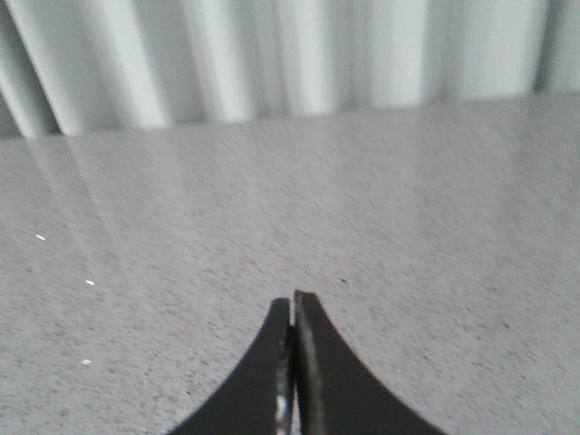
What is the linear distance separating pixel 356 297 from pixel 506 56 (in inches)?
18.47

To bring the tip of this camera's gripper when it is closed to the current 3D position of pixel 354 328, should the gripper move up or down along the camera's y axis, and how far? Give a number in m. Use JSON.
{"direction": "down", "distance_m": 0.061}

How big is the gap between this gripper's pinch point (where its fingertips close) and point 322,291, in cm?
26.6

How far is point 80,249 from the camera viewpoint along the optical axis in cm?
45.8

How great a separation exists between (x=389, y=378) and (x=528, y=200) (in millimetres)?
265

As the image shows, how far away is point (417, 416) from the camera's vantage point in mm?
65

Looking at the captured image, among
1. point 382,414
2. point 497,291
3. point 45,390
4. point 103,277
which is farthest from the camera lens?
point 103,277

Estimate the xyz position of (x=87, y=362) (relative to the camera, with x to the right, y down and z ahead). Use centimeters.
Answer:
(-15.0, 11.7, 33.8)

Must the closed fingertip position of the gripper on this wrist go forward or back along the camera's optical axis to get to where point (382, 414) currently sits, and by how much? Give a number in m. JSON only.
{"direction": "back", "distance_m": 0.052}

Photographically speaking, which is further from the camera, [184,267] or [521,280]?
[184,267]

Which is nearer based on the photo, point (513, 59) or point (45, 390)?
point (45, 390)

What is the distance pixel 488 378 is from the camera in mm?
299

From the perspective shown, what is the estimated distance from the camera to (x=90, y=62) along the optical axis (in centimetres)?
65.4

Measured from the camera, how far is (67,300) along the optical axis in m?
0.397

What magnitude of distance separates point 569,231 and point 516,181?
0.092m

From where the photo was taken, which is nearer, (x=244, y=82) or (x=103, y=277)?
(x=103, y=277)

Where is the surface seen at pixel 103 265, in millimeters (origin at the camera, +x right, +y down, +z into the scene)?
(-177, 56, 433)

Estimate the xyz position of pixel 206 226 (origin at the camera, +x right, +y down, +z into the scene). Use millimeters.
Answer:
(-86, 20, 471)

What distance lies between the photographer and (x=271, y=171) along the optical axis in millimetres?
557

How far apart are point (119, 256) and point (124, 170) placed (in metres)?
0.184

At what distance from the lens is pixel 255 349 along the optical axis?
0.087 metres

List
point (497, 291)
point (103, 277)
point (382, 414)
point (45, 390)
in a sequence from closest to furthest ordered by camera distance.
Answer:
point (382, 414) < point (45, 390) < point (497, 291) < point (103, 277)

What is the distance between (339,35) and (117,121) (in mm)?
367

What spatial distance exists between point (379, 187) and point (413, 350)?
22.3 cm

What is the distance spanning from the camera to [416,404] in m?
0.289

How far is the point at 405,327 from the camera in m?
0.339

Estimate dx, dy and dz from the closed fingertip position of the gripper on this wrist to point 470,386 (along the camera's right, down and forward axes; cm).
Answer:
(11.8, 8.6, 18.0)
